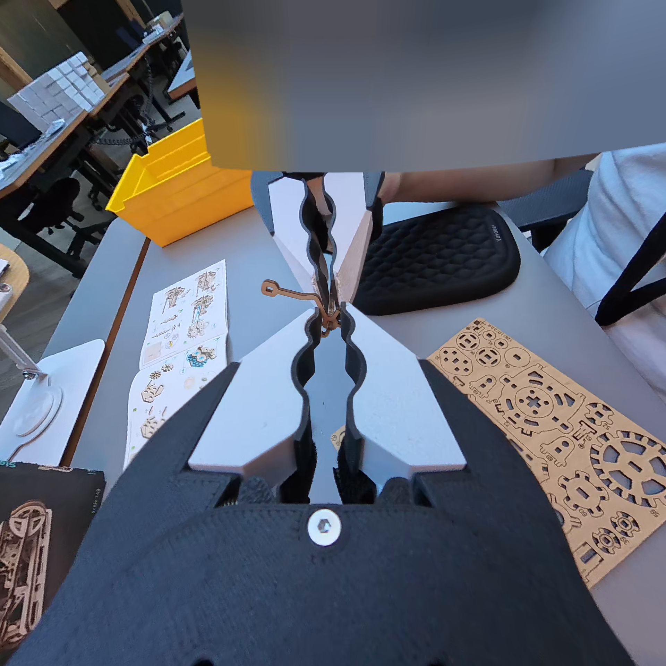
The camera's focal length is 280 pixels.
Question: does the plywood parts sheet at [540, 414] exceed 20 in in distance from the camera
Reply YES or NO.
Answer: NO

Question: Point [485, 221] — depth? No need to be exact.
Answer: approximately 30 cm

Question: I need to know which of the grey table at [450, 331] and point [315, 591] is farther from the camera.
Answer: the grey table at [450, 331]

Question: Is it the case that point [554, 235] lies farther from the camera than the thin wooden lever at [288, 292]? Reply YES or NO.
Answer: YES

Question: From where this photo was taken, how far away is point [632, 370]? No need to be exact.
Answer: approximately 21 cm

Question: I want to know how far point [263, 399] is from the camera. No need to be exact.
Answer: approximately 8 cm

